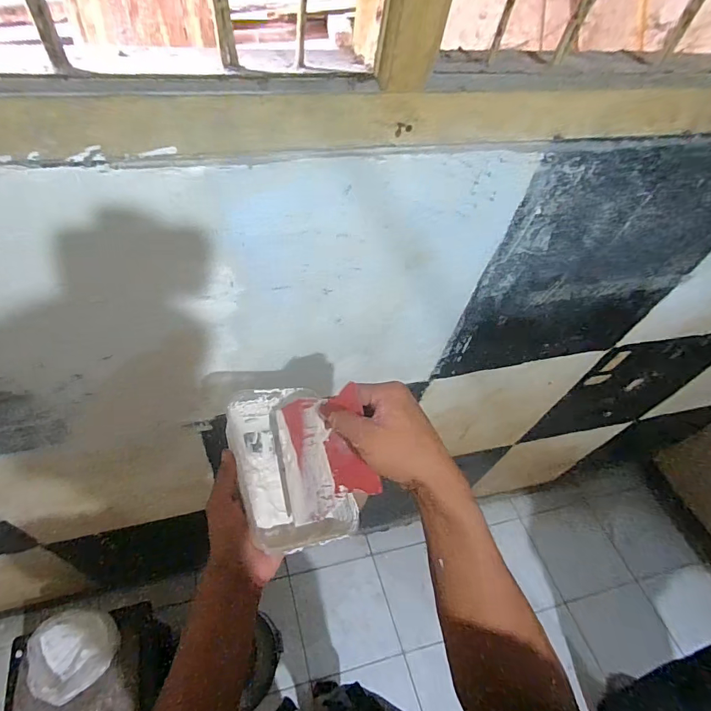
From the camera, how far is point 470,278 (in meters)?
0.579

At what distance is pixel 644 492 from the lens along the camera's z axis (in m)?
1.638

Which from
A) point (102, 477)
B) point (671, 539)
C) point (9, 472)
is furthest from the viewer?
point (671, 539)

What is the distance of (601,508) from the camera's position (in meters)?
1.681

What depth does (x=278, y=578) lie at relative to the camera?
1.258 metres

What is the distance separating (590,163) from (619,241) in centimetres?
16.6

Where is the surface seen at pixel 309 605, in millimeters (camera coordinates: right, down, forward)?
(-153, 809, 1245)

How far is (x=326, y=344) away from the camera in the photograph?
0.581 m

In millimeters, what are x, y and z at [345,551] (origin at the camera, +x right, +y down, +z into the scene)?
(-44, 678, 1355)

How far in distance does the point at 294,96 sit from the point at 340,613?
1365 mm

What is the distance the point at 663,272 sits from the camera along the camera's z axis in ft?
2.303

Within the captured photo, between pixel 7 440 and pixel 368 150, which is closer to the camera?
pixel 368 150

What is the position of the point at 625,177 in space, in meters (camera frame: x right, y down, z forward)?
(0.303, -0.199, 0.531)

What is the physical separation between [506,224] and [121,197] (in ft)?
1.355

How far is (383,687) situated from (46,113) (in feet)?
4.658

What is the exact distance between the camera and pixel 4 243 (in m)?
0.340

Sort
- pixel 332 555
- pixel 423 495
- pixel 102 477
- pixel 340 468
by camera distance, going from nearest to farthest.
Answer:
pixel 423 495 → pixel 340 468 → pixel 102 477 → pixel 332 555

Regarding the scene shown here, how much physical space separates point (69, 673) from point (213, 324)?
31.33 inches

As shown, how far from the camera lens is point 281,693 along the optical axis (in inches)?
42.32

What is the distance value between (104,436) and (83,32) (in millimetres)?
1183

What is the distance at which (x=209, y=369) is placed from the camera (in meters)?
0.547

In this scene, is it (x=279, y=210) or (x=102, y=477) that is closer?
(x=279, y=210)
